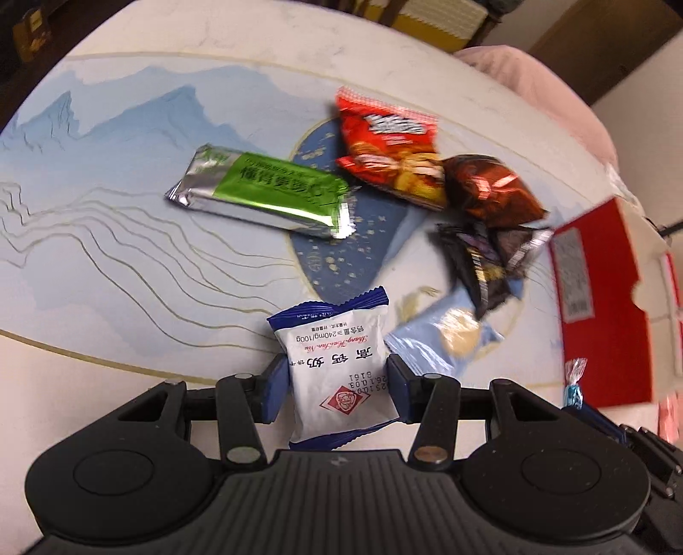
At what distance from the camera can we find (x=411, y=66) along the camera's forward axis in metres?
0.337

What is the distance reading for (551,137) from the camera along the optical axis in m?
0.427

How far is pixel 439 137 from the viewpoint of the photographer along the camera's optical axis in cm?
30.2

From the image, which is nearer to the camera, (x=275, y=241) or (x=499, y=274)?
(x=275, y=241)

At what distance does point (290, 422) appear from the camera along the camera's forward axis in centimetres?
18.0

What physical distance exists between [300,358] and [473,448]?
167mm

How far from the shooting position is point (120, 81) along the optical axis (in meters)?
0.204

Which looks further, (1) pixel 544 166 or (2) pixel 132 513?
(1) pixel 544 166

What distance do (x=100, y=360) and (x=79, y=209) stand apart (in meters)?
0.109

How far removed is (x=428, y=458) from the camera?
5.9 cm

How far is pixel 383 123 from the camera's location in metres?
0.244

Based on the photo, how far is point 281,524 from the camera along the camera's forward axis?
1.63 inches

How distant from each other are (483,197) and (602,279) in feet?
0.551

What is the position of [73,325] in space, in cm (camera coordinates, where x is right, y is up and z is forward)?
(-16.8, -2.6, 15.0)

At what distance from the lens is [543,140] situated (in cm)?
40.7

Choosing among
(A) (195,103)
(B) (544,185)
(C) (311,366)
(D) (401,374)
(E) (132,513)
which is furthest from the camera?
(B) (544,185)

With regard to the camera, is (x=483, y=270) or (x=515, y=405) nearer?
(x=515, y=405)

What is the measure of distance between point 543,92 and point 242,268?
774 millimetres

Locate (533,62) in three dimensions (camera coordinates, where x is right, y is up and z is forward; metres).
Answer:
(0.457, 0.519, 0.504)

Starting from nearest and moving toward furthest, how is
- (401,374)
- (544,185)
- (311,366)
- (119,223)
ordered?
(401,374) < (311,366) < (119,223) < (544,185)

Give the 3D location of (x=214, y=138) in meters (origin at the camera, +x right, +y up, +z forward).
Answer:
(-0.097, 0.115, 0.218)

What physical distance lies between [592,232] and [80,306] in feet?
1.466

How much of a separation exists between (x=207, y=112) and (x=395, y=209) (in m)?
0.178
